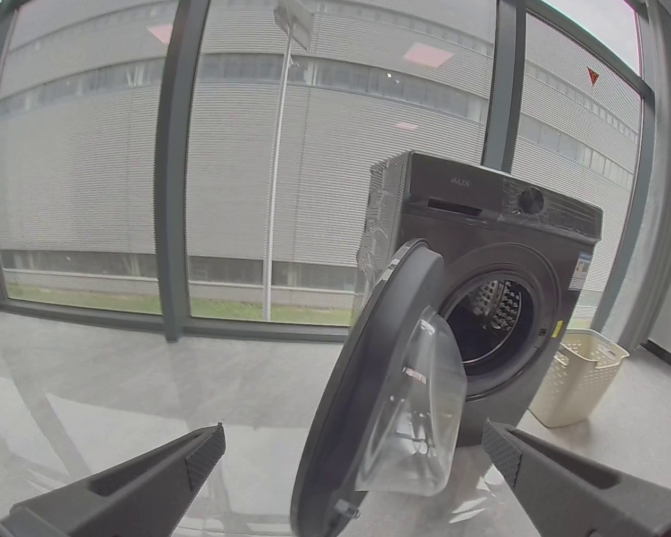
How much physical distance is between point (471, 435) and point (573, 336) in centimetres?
71.5

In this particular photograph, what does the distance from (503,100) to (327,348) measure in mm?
1477

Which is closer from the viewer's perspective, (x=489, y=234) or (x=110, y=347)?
(x=489, y=234)

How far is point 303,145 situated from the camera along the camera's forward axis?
115.1cm

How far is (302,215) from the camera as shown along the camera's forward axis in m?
1.238

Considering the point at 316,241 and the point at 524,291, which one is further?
the point at 316,241

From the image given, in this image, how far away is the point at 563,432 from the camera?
0.782 m

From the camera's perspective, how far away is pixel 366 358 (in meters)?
0.210

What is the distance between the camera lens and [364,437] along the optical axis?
0.676ft

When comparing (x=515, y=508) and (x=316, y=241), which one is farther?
(x=316, y=241)

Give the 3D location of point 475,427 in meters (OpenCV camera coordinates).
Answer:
(0.440, 0.497, 0.720)

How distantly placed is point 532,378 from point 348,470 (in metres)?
0.777

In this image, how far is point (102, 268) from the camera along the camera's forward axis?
119.2cm

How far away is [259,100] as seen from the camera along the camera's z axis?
1075mm

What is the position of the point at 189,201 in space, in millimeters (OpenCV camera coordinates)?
(-666, -313, 1167)

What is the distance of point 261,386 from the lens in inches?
38.84

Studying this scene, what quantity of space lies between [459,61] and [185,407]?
1877 millimetres

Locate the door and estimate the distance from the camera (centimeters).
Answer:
[370,393], 20.7 centimeters
